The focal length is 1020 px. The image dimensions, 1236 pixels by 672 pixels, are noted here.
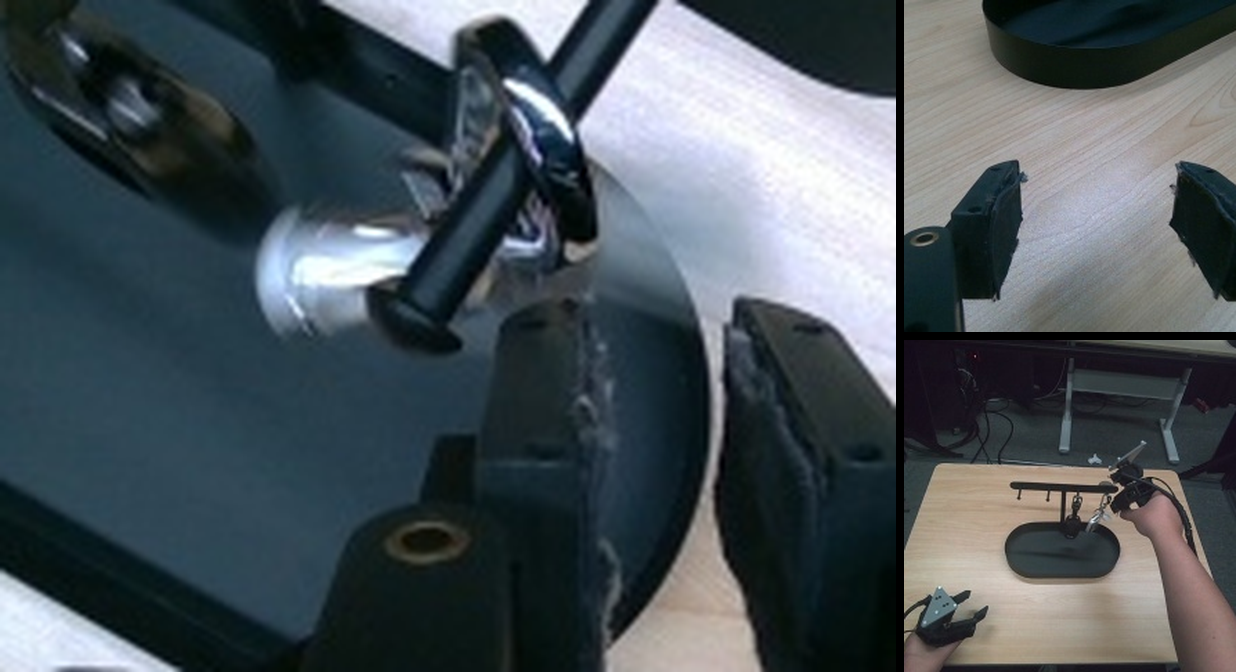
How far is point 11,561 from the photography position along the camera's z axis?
0.272 m

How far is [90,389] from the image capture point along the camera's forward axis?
0.278 m

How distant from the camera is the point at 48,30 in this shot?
13.3cm

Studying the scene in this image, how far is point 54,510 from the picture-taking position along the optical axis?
0.276 metres

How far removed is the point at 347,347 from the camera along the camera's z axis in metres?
0.273

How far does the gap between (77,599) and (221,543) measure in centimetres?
3.8

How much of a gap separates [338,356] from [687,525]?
0.101 metres

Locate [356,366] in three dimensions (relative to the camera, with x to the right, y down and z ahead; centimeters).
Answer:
(-2.3, 0.8, 27.2)

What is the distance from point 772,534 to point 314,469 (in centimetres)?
19.8

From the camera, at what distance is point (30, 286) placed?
282 millimetres

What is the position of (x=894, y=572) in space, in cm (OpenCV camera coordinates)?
(3.4, 1.8, 7.3)

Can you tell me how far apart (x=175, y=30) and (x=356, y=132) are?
0.056 meters

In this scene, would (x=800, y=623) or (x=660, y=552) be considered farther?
(x=660, y=552)

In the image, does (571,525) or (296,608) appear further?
(296,608)

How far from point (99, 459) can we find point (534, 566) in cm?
22.1

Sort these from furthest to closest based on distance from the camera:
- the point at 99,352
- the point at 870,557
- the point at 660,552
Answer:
the point at 99,352
the point at 660,552
the point at 870,557

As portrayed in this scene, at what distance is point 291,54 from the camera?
0.266 metres

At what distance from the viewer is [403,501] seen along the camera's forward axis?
26.8 centimetres

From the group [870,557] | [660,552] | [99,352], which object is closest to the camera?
[870,557]

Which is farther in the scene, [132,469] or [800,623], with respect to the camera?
[132,469]

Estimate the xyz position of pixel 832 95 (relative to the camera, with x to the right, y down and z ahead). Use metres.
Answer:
(0.107, -0.067, 0.271)

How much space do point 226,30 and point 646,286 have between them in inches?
5.17

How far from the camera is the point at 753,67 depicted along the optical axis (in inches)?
10.76
